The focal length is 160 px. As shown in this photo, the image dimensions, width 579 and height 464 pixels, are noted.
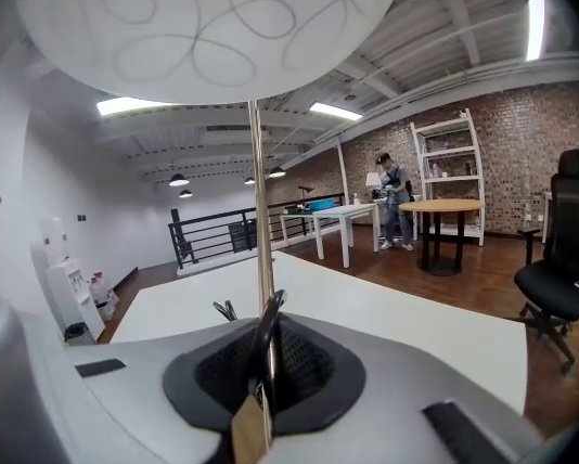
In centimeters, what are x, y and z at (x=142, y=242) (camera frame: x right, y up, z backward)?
(-374.4, -30.7, -322.9)

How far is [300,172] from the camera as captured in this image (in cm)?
555.0

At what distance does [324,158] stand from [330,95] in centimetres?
205.6

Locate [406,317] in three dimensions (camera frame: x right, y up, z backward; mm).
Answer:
(223, -161, -260)

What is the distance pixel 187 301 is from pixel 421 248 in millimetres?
2927

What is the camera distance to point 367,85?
2185 millimetres

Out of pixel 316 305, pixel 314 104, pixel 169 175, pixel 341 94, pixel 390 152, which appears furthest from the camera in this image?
pixel 169 175

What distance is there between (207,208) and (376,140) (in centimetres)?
496.8

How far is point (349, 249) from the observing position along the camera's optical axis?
9.144 feet

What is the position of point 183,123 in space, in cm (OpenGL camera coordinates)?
(-170.2, 179.7, -202.2)

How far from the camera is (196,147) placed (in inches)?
136.97

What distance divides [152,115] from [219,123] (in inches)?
45.38

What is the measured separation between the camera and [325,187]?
482.5 cm

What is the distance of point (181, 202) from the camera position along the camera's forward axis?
4.259 metres

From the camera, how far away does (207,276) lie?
0.561 metres

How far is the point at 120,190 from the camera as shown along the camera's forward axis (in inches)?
98.96

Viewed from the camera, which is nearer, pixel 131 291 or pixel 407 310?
pixel 407 310

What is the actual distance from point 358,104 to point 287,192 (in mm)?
3766

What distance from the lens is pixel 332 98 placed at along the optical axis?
2.642 meters

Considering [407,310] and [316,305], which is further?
[316,305]

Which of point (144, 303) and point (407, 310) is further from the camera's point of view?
point (144, 303)

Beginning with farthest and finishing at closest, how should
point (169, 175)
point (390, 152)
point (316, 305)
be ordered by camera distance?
point (169, 175)
point (390, 152)
point (316, 305)

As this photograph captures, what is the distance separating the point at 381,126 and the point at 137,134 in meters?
5.094
